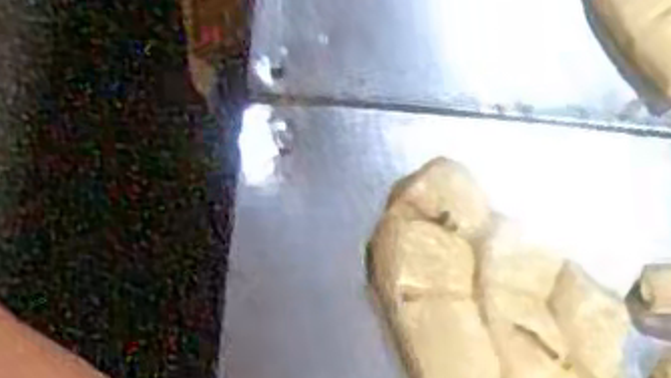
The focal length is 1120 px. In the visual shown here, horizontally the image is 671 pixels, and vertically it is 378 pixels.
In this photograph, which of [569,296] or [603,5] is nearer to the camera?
[569,296]

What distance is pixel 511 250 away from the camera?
0.649 meters

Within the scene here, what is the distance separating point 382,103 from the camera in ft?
2.320

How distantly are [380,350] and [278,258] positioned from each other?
84 millimetres

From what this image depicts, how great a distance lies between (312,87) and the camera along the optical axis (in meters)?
0.712

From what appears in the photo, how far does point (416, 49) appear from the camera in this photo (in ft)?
2.393

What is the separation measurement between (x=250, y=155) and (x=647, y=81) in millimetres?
258

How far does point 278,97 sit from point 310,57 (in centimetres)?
4.1

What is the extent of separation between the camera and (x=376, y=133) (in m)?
0.696

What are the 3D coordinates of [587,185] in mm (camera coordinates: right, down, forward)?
(156, -2, 700)

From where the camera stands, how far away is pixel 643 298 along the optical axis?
0.647 metres

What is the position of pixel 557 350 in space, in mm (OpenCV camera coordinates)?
(125, 91, 630)

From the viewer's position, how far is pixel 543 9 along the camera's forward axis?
0.885m

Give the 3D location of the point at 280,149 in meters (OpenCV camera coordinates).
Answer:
(-0.034, -0.024, 0.692)

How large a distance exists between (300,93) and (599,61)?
0.966 ft

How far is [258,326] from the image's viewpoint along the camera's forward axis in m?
0.653

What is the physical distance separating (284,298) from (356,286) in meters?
0.043

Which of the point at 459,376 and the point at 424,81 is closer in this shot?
the point at 459,376

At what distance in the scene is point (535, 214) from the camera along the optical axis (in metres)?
0.694

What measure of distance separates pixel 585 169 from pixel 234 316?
9.31 inches

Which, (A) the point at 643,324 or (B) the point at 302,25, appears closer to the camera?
(A) the point at 643,324
